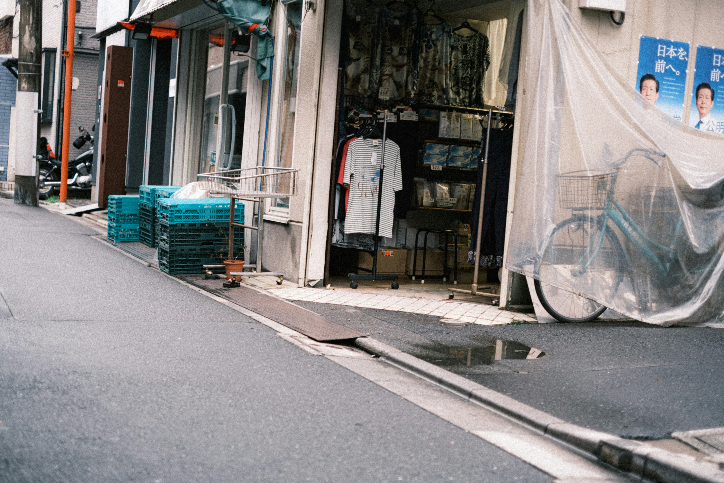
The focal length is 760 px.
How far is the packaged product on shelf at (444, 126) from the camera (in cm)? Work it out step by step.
Opposite edges: (446, 111), (444, 137)
True size ~ 35.7 cm
Size in the image = sqrt((446 - 444)**2 + (137 - 111)**2) = 26 px
Depth = focal length * true size / size in the image = 760 * 35.7 / 26 = 1043.5 cm
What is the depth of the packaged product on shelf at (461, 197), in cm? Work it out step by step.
Opposite edges: (461, 183), (461, 209)
True size ~ 36.4 cm
Size in the image = 209 - 183 = 26 px
Depth = focal length * true size / size in the image = 760 * 36.4 / 26 = 1064.0 cm
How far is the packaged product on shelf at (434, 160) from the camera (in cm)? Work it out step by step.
Opposite edges: (423, 158), (446, 160)
True size ~ 31.9 cm
Size in the image = sqrt((446 - 423)**2 + (160 - 158)**2) = 23 px
Depth = focal length * true size / size in the image = 760 * 31.9 / 23 = 1054.1 cm
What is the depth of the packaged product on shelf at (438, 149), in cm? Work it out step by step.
Opposite edges: (423, 147), (448, 150)
True size ~ 33.9 cm
Size in the image = sqrt((448 - 423)**2 + (150 - 147)**2) = 25 px
Depth = focal length * true size / size in the image = 760 * 33.9 / 25 = 1030.6 cm
